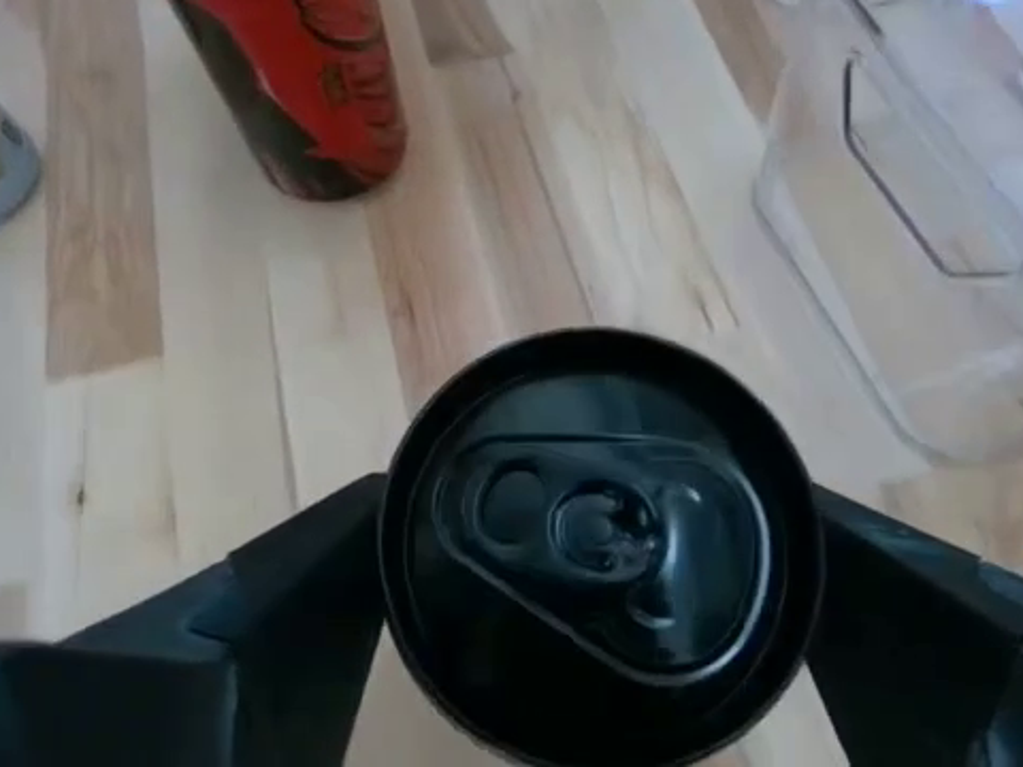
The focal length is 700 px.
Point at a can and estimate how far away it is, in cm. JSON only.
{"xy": [295, 52], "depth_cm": 21.8}
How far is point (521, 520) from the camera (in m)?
0.089
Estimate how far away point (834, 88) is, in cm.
31.0
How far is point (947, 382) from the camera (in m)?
0.256
